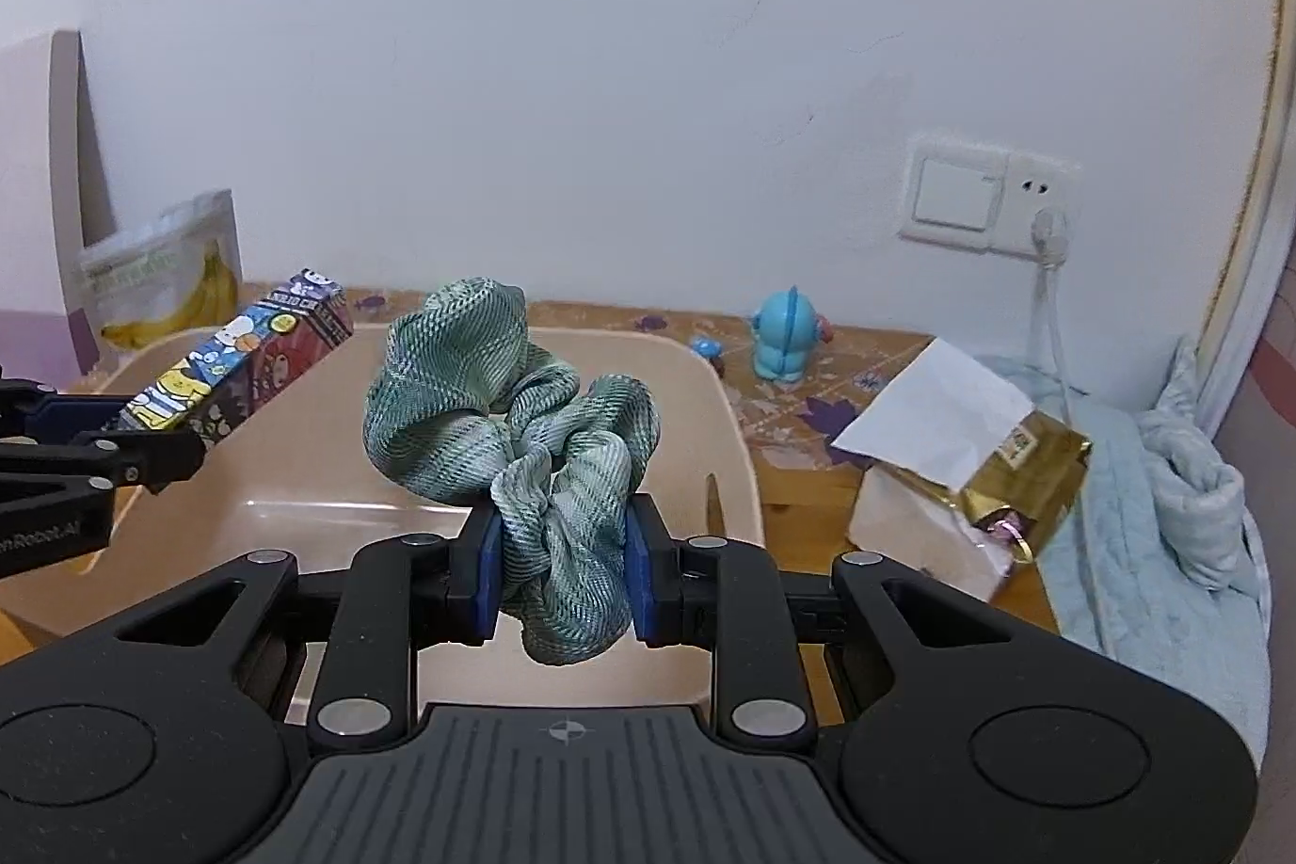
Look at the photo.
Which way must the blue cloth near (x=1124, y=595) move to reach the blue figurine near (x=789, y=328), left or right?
left

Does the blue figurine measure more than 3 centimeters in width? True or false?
true

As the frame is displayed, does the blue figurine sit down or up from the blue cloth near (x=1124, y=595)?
up

